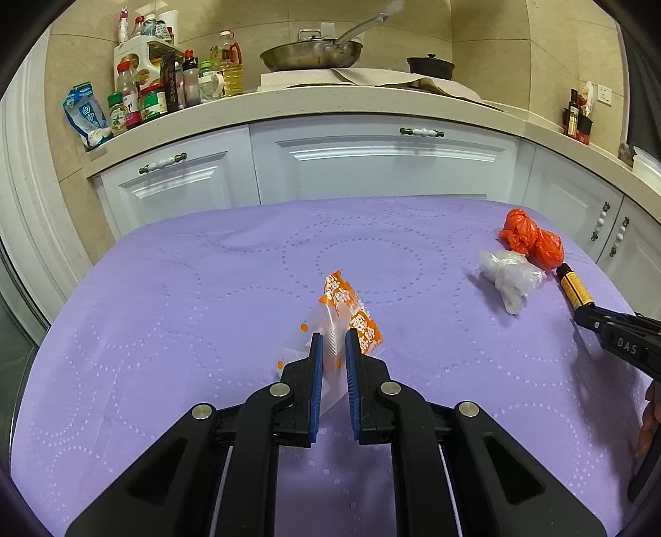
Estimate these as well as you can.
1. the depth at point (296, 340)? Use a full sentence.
From the lens, point (296, 340) is about 12.8 centimetres away.
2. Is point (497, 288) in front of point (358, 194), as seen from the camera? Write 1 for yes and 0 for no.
1
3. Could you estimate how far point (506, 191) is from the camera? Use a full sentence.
Point (506, 191) appears at a camera distance of 69.7 centimetres.
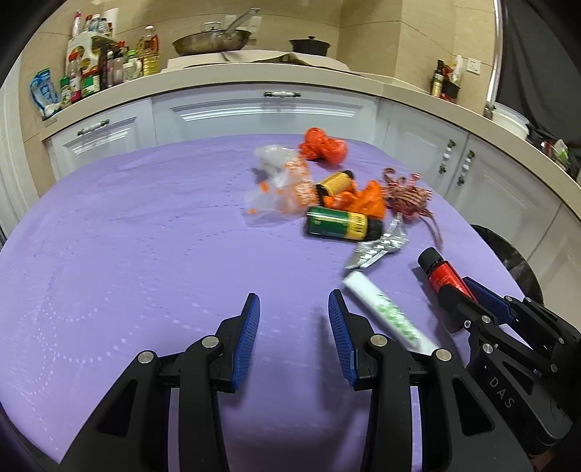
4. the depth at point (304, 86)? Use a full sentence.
From the lens, point (304, 86) is about 58.2 centimetres away.
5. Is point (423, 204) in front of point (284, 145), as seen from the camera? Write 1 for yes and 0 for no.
1
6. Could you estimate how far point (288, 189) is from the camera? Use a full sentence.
Point (288, 189) appears at a camera distance of 19.6 centimetres.
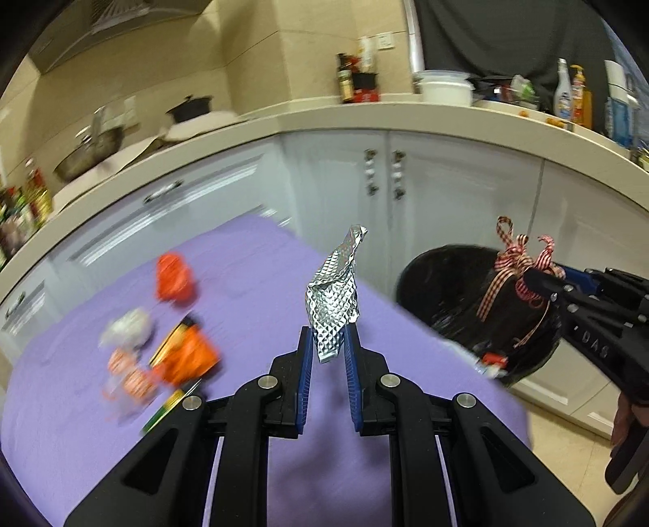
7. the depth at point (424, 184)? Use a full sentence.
From the lens, point (424, 184) is about 49.7 centimetres away.
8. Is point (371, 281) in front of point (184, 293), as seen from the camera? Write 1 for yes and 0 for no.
0
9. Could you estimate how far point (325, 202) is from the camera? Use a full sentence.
Point (325, 202) appears at a camera distance of 76.7 centimetres.
